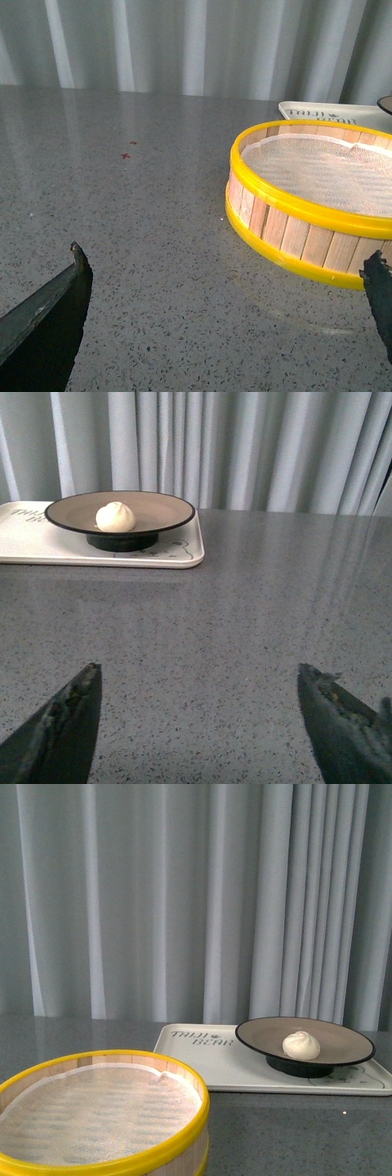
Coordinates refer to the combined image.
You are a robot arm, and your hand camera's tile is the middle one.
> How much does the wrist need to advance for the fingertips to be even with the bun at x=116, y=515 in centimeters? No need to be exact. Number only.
40
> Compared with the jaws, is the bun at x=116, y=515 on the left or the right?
left
